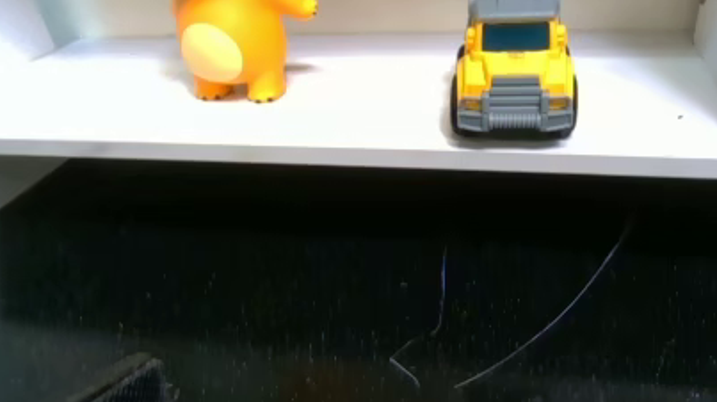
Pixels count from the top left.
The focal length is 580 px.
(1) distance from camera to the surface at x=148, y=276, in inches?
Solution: 15.2 in.
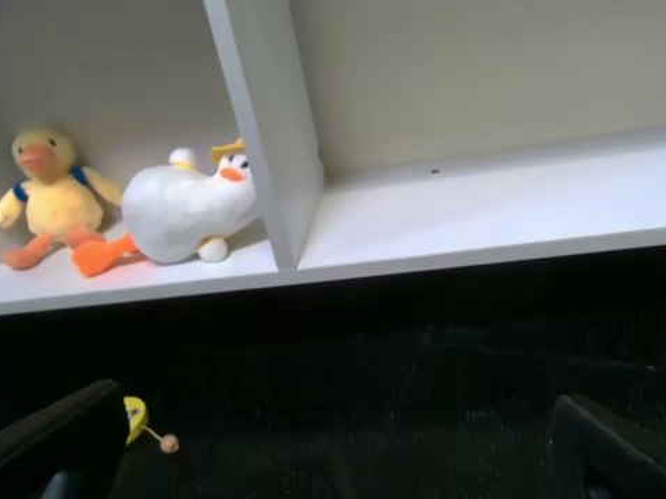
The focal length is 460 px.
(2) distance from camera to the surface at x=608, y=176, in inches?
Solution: 14.3 in.
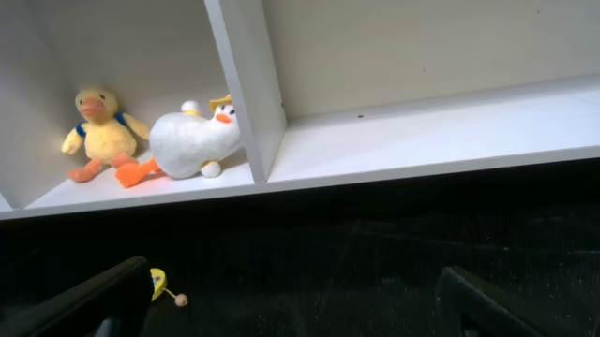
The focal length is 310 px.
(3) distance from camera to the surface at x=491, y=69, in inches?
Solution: 17.5 in.
